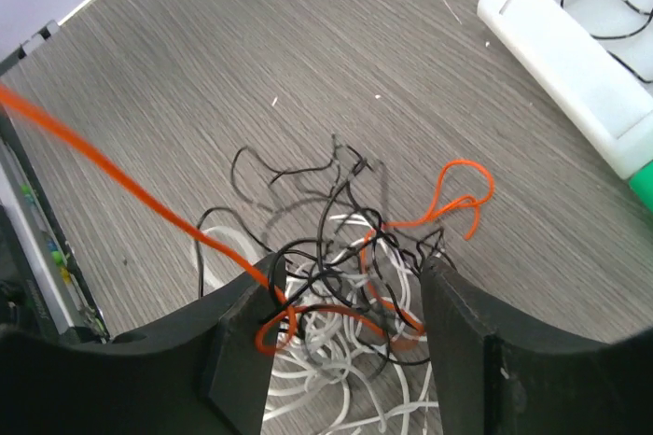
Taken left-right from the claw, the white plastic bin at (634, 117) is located 11.9 cm to the right.
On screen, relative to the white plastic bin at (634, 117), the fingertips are lower.
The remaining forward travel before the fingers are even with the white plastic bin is 5.7 cm.
